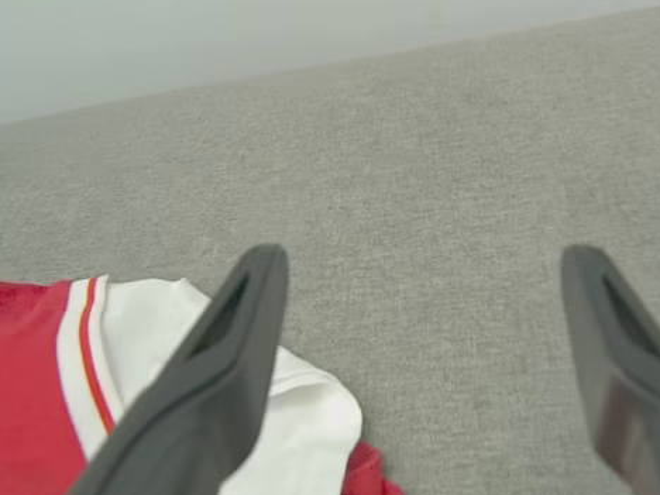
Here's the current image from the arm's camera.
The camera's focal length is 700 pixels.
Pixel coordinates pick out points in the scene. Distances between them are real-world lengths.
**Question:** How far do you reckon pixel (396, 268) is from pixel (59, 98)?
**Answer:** That's roughly 53.8 centimetres.

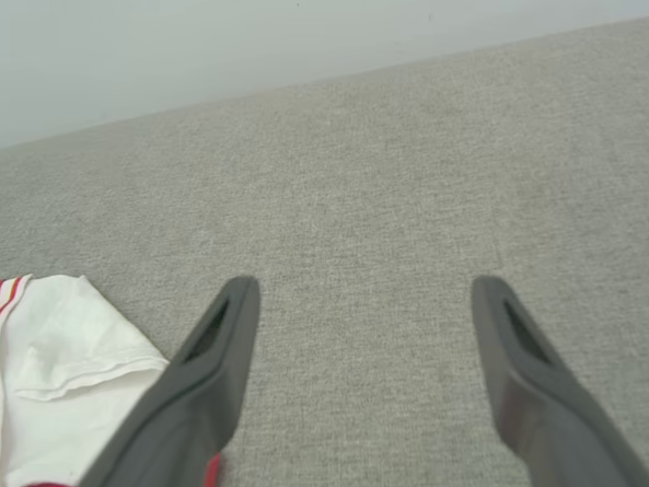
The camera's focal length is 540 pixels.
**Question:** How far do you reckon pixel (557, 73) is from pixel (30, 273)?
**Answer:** That's roughly 34.8 centimetres.

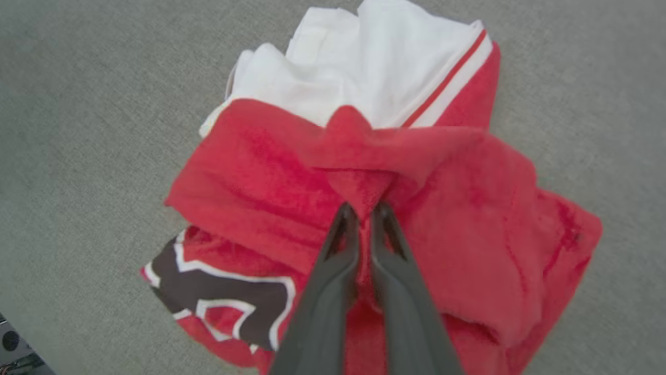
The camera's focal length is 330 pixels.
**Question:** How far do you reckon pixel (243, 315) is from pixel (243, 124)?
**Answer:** That's roughly 7.1 centimetres.

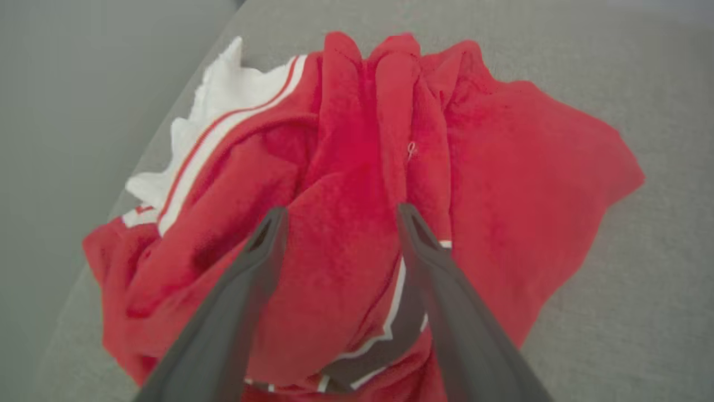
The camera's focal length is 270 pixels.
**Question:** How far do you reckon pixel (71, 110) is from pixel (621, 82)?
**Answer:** That's roughly 53.2 centimetres.

